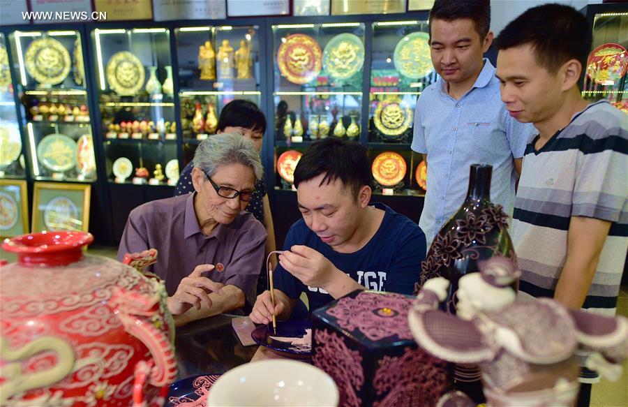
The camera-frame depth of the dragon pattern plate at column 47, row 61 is 10.2 feet.
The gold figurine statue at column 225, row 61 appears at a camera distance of 9.5 feet.
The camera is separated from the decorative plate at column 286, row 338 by 3.3 feet.
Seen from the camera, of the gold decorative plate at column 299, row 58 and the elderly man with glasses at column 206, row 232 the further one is the gold decorative plate.
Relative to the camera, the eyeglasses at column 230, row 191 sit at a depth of 4.2 feet.
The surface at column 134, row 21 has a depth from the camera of 9.3 feet.
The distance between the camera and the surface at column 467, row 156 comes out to 5.0 feet.
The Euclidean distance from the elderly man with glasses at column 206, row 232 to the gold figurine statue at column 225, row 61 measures 5.8 feet.
